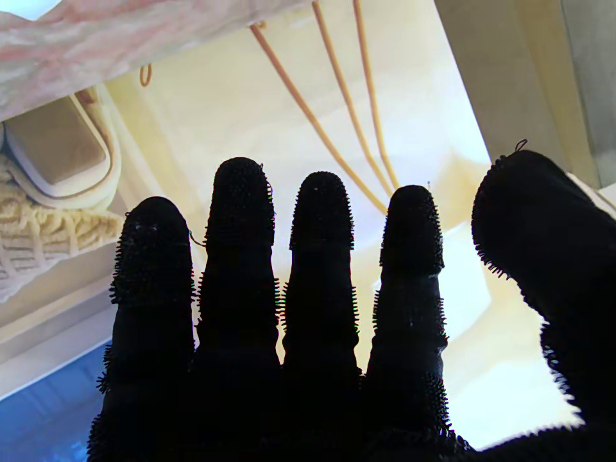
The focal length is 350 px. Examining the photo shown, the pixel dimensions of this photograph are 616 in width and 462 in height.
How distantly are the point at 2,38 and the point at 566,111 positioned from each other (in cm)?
40.9

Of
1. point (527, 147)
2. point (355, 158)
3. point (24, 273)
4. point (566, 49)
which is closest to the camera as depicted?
point (566, 49)

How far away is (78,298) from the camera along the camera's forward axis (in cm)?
45.2

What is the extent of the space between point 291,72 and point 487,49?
0.332 metres

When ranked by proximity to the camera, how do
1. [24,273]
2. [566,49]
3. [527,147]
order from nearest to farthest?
1. [566,49]
2. [527,147]
3. [24,273]

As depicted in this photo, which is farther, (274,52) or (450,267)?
(450,267)

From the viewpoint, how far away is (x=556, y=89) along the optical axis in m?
0.235

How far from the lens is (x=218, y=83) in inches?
20.39

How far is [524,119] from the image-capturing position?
27.0 cm

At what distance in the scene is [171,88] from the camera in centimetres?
50.4

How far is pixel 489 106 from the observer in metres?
0.295

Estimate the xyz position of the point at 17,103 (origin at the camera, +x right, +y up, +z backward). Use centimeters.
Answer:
(-31.0, 13.6, -37.9)

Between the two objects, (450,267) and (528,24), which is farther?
(450,267)

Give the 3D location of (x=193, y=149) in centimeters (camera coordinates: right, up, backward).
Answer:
(-16.8, 11.9, -52.2)

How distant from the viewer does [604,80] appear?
0.224 m

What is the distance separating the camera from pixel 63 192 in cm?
48.0

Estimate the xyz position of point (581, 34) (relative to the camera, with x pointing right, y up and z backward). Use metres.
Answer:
(0.172, 0.124, -0.215)

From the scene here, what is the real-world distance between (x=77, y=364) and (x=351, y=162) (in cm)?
48.3

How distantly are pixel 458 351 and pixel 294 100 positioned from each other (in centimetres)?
53.2

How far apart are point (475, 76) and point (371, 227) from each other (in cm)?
33.2

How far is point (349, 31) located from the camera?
55.0 cm

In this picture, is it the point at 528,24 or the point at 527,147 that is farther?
the point at 527,147

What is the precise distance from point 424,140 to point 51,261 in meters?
0.600
